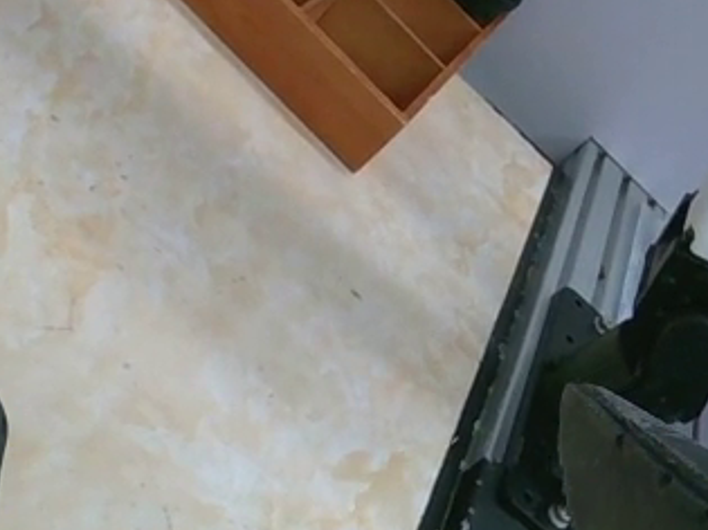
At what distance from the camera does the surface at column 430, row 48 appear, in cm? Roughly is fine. 69 cm, roughly.
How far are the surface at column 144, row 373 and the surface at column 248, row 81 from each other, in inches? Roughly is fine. Estimated: 9 in.
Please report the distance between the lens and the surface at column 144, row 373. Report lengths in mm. About 411 mm.
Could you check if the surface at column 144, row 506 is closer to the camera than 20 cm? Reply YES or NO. NO
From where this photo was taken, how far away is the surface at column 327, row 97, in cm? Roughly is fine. I'd say 57 cm.
